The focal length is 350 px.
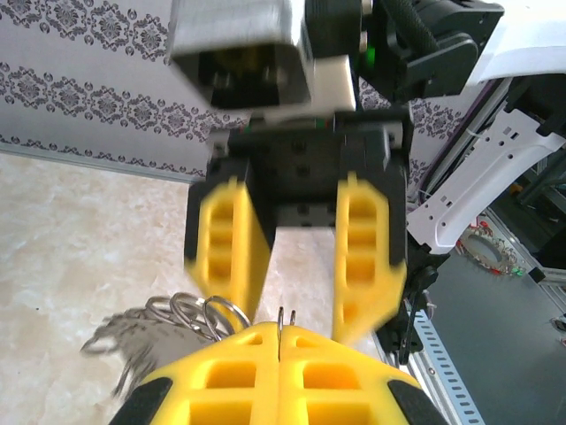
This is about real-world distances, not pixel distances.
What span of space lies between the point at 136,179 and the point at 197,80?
1.766ft

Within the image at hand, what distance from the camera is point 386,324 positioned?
53.4 centimetres

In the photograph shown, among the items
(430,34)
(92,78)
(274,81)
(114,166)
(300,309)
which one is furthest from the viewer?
(114,166)

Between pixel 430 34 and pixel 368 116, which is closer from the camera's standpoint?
pixel 368 116

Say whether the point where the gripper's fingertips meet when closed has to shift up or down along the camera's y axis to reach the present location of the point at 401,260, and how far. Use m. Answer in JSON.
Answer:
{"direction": "up", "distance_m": 0.018}

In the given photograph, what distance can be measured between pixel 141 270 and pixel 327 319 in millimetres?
276

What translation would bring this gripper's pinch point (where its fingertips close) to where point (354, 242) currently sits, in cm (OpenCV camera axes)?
(2.9, -2.4, 4.3)

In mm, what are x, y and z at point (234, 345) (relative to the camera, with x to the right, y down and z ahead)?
(-9, 29, 78)

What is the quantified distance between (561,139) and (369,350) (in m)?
0.35

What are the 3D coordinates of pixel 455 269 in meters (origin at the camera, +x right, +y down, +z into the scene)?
(0.374, 0.113, 0.724)

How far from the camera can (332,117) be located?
0.16 meters

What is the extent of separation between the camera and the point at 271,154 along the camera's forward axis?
162 millimetres

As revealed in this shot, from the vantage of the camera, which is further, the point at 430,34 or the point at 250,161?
the point at 430,34

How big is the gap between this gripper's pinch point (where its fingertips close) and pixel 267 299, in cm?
42.6

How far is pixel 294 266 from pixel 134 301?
0.833ft

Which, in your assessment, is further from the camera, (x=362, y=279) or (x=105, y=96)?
(x=105, y=96)

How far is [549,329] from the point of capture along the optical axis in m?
0.68

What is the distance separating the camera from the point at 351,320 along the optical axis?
12.6 centimetres

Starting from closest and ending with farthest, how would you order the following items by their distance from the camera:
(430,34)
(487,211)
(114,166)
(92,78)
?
1. (430,34)
2. (92,78)
3. (114,166)
4. (487,211)

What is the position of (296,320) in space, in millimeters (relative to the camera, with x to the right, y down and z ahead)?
(28, 151, 499)

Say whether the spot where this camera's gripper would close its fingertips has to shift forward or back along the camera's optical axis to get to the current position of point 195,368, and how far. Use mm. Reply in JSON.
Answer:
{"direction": "back", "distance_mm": 26}

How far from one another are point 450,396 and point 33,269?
58.3 centimetres

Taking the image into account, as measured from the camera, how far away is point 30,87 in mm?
573

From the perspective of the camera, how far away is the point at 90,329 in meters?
0.40

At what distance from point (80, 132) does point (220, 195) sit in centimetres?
61.2

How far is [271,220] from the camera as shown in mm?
196

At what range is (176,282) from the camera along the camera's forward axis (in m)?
0.48
